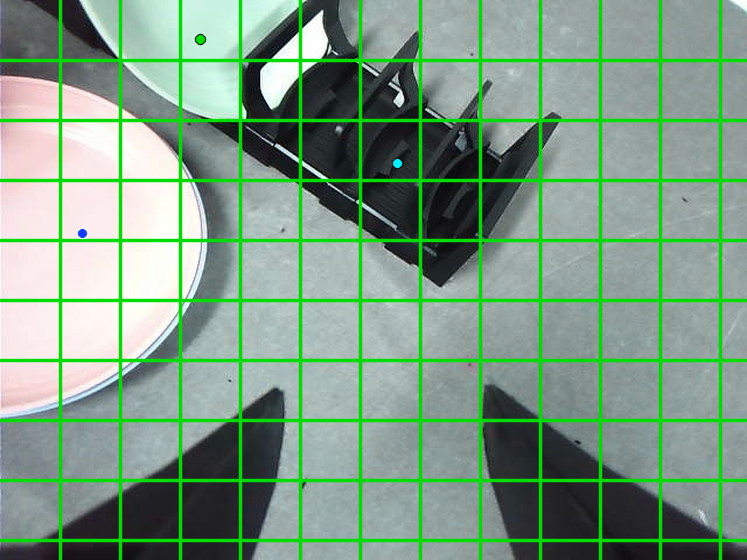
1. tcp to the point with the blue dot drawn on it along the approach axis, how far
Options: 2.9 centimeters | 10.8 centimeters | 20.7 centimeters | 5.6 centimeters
20.7 centimeters
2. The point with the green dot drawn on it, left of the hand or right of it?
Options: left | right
left
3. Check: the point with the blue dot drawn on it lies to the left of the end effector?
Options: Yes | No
Yes
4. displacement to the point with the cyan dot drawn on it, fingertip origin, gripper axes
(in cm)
1.1 centimeters to the right, 1.0 centimeters up, 29.2 centimeters forward.
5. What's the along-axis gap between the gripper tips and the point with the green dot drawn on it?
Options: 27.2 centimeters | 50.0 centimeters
27.2 centimeters
